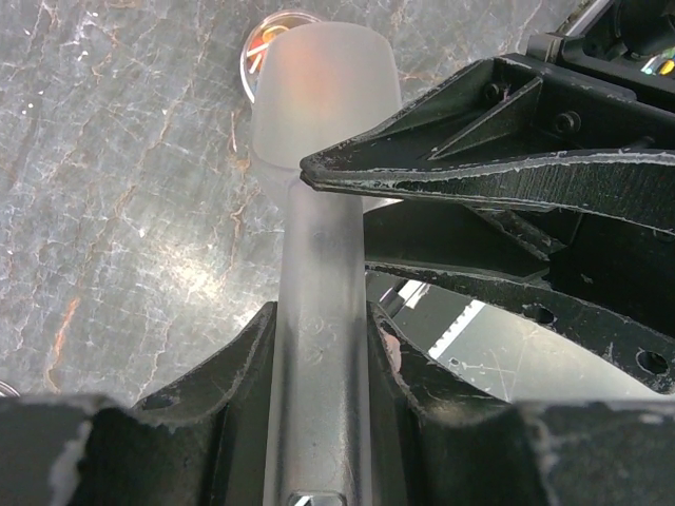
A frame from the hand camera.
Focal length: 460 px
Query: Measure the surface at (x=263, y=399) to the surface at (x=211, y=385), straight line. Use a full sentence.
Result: The 3D distance between the surface at (x=263, y=399) and the surface at (x=211, y=385) comes to 12 millimeters.
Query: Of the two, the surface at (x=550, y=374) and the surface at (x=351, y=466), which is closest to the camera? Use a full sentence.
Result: For the surface at (x=550, y=374) versus the surface at (x=351, y=466), closer to the camera is the surface at (x=351, y=466).
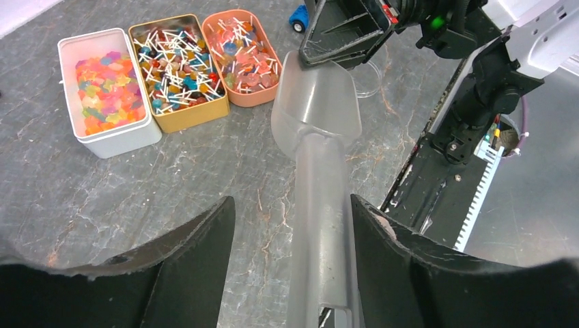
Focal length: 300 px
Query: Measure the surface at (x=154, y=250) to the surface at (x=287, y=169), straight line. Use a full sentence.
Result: The 3D distance between the surface at (x=154, y=250) and the surface at (x=287, y=169) comes to 387 millimeters.
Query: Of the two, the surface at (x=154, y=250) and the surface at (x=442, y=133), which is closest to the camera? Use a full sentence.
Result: For the surface at (x=154, y=250) versus the surface at (x=442, y=133), closer to the camera is the surface at (x=154, y=250).
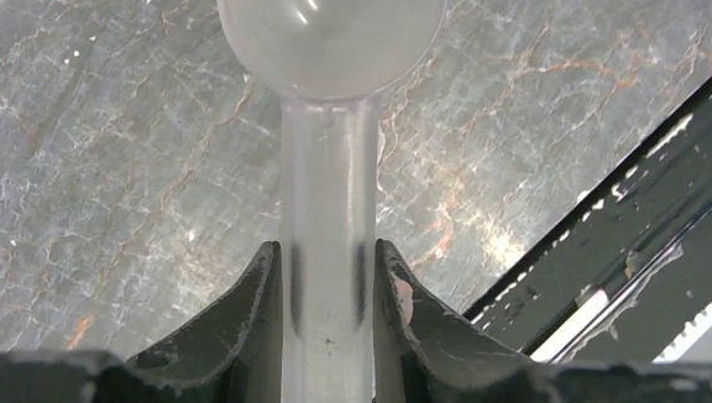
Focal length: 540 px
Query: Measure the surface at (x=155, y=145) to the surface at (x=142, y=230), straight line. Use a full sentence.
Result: The 3D distance between the surface at (x=155, y=145) and the surface at (x=142, y=230) comes to 54 millimeters.
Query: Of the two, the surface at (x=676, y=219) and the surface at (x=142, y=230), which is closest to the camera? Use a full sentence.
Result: For the surface at (x=676, y=219) versus the surface at (x=142, y=230), closer to the camera is the surface at (x=142, y=230).
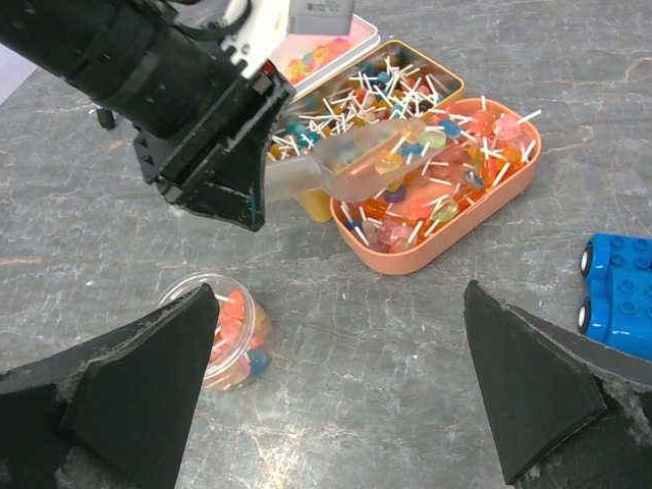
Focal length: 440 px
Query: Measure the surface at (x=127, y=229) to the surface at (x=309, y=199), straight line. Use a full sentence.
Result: The 3D distance between the surface at (x=127, y=229) and the surface at (x=309, y=199) comes to 219 millimeters.
